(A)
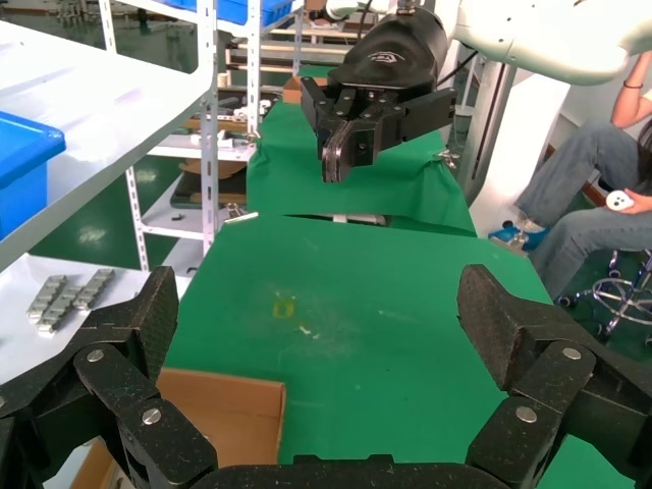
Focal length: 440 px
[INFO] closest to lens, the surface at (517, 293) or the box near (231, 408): the box near (231, 408)
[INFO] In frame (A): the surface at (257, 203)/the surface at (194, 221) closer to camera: the surface at (257, 203)
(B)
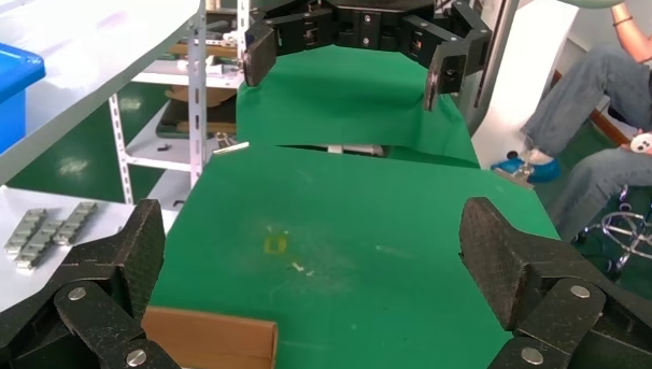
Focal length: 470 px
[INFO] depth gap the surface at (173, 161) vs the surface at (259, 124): 0.31 meters
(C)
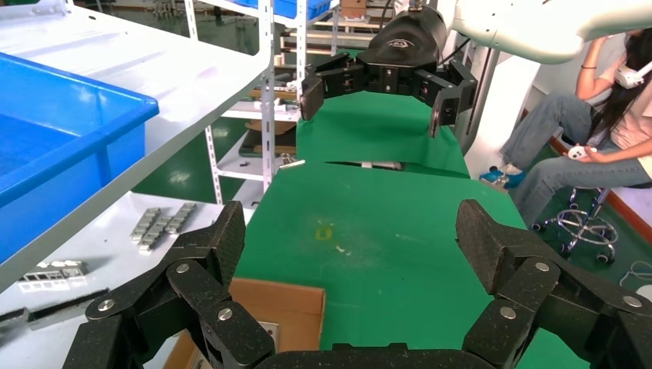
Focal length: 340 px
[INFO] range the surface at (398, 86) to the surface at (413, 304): 0.39 meters
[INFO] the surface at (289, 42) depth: 2.69 meters
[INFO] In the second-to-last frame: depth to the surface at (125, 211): 0.90 meters
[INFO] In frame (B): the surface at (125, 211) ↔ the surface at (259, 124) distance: 0.69 meters
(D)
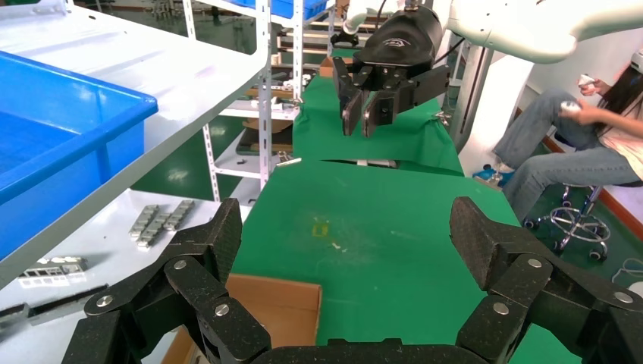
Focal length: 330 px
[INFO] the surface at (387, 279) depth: 0.60 meters
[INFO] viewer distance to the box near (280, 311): 0.53 meters
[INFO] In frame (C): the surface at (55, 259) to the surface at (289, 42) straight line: 2.39 meters
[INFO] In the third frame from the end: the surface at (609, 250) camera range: 2.40 meters
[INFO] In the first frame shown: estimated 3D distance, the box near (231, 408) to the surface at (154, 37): 5.24 meters
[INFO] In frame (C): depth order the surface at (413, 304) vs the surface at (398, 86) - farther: the surface at (413, 304)
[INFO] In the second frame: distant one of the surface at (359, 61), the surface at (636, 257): the surface at (636, 257)
